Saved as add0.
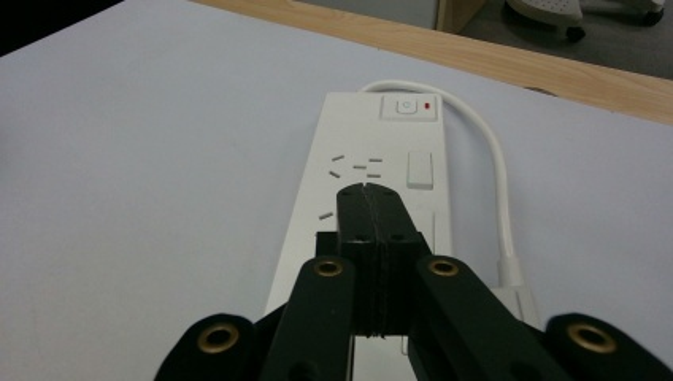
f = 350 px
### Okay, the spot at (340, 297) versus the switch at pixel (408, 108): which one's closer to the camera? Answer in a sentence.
For the spot at (340, 297) versus the switch at pixel (408, 108), closer to the camera is the spot at (340, 297).

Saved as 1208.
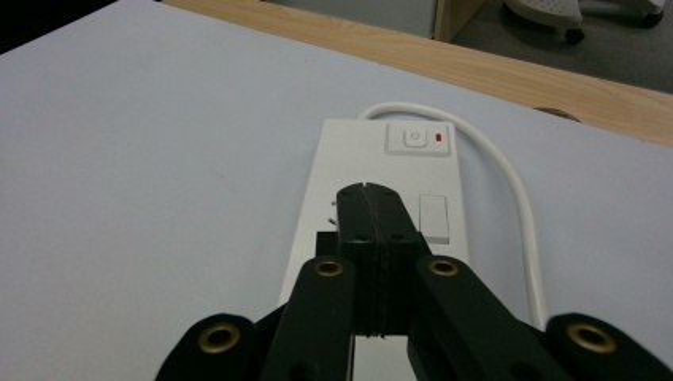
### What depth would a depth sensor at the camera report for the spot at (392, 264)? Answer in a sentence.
Judging by eye, the spot at (392, 264) is 7.8 centimeters from the camera.

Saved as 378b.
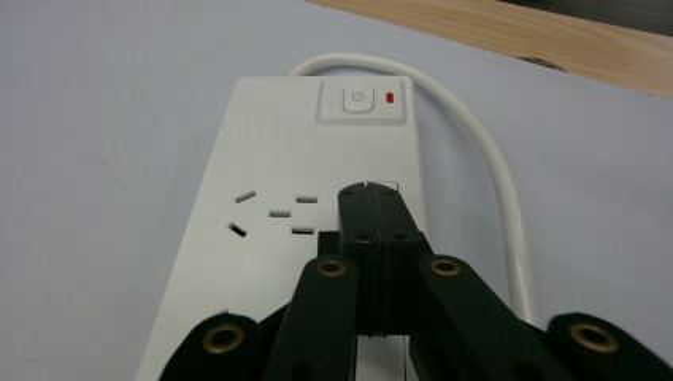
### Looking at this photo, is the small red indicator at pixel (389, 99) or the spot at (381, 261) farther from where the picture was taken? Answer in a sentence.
Of the small red indicator at pixel (389, 99) and the spot at (381, 261), the more remote from the camera is the small red indicator at pixel (389, 99).

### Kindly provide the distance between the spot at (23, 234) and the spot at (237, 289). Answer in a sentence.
distance from the spot at (23, 234) to the spot at (237, 289) is roughly 12.3 centimeters

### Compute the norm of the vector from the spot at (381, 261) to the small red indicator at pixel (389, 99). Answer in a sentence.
The spot at (381, 261) and the small red indicator at pixel (389, 99) are 9.4 centimeters apart.

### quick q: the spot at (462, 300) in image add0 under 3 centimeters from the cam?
no

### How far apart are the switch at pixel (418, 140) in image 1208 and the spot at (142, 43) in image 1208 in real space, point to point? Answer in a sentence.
The segment joining the switch at pixel (418, 140) in image 1208 and the spot at (142, 43) in image 1208 has a length of 35.0 centimeters.

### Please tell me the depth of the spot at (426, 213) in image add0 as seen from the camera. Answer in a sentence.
The spot at (426, 213) in image add0 appears at a camera distance of 18.4 centimeters.

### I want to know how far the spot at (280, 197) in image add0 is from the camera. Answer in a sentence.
The picture puts the spot at (280, 197) in image add0 at a depth of 23.5 centimeters.

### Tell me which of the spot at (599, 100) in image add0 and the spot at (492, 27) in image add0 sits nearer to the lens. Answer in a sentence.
Between the spot at (599, 100) in image add0 and the spot at (492, 27) in image add0, the one that comes first in depth is the spot at (599, 100) in image add0.

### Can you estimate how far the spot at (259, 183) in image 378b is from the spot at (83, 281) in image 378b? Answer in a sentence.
As the crow flies, the spot at (83, 281) in image 378b to the spot at (259, 183) in image 378b is 8.7 centimeters.

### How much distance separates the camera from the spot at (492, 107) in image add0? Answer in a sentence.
The spot at (492, 107) in image add0 sits 27.2 centimeters from the camera.

